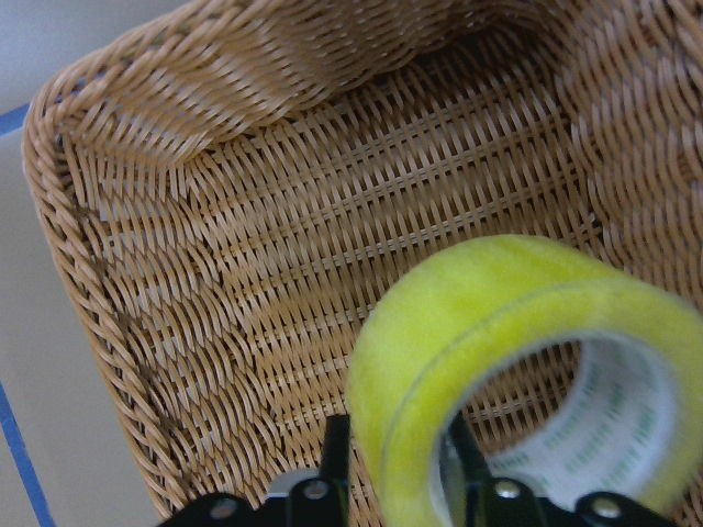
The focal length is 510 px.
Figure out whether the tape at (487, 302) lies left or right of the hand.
Should be right.

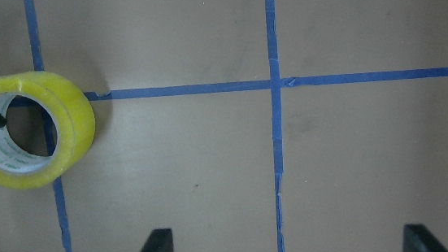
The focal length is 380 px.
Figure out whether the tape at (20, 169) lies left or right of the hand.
Should be left.

